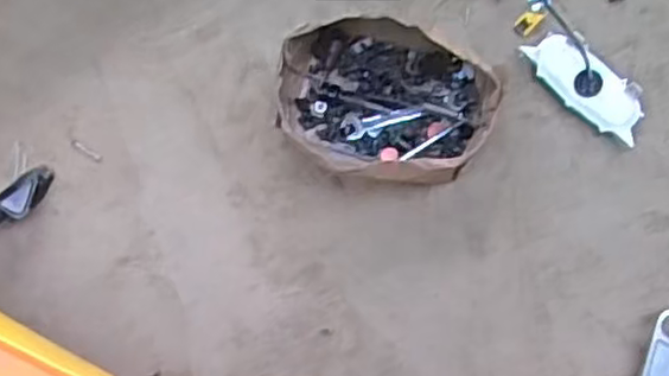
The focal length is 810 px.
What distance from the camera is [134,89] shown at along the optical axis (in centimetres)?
87.8

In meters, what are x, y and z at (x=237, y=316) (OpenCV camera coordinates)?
(-0.103, 0.137, 0.871)

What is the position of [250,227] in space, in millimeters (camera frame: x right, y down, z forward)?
(-89, 42, 867)

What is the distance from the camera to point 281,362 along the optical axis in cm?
87.0

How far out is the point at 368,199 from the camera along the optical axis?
0.849 m

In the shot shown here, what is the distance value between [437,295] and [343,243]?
11.2 centimetres

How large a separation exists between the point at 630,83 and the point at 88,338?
626mm

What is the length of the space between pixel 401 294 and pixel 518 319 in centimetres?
12.5

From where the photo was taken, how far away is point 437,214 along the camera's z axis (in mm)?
841

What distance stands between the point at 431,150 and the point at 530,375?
10.16 inches

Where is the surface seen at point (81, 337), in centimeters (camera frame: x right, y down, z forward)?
(-27.5, 16.2, 88.5)

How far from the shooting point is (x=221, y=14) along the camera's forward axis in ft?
2.804

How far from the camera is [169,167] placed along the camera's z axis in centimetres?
88.1

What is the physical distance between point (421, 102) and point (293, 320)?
0.877 ft

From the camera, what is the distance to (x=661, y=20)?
81.6 cm

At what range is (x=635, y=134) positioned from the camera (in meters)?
0.815

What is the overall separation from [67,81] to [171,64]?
11.8cm

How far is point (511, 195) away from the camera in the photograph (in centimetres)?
84.0
